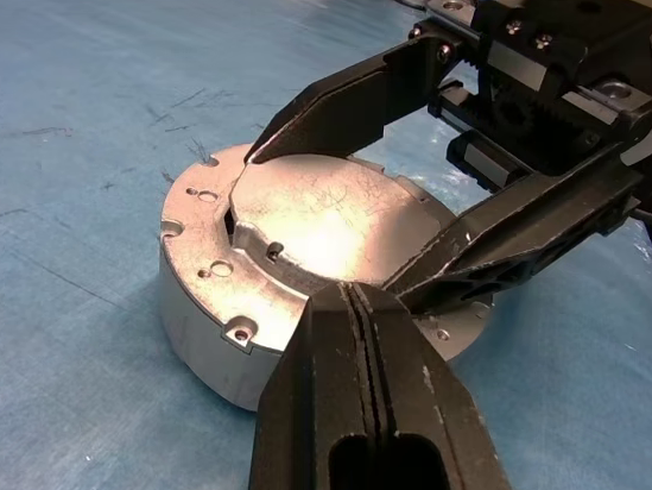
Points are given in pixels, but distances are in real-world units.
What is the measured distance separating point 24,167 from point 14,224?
37mm

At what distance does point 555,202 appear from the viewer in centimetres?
11.2

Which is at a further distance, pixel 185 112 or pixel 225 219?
pixel 185 112

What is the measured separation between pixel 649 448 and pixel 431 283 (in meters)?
0.107

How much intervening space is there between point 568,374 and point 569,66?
10.6cm

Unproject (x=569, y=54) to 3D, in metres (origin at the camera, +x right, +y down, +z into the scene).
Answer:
(0.059, -0.046, 0.116)

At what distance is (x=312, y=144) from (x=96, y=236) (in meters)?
0.078

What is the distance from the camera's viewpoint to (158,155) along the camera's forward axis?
0.208 meters

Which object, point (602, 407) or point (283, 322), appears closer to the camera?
point (283, 322)

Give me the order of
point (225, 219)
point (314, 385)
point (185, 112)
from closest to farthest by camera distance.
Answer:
1. point (314, 385)
2. point (225, 219)
3. point (185, 112)

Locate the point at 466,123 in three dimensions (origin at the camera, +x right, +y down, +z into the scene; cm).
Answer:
(4.6, -4.0, 15.5)

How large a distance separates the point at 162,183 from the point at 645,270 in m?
0.253

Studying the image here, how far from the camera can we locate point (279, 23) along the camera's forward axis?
1.591ft

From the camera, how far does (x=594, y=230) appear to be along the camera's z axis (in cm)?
12.3

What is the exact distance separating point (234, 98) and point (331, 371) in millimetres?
253

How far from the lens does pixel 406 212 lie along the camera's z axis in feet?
0.435

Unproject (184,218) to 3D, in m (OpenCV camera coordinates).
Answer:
(-0.036, -0.007, 0.118)

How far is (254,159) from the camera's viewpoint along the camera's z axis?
13.3 centimetres

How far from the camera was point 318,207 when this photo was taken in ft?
0.409

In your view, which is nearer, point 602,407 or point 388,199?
point 388,199

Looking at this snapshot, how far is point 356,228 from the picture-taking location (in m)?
0.122

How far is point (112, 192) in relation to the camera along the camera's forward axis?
6.92 inches

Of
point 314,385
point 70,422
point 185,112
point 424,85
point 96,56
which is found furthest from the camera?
point 96,56
